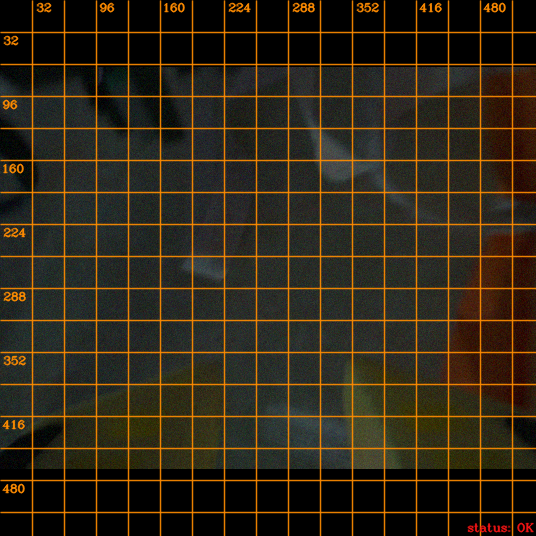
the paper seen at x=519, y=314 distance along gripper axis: 1.4 in
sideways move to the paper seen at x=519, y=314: 3.1 in right
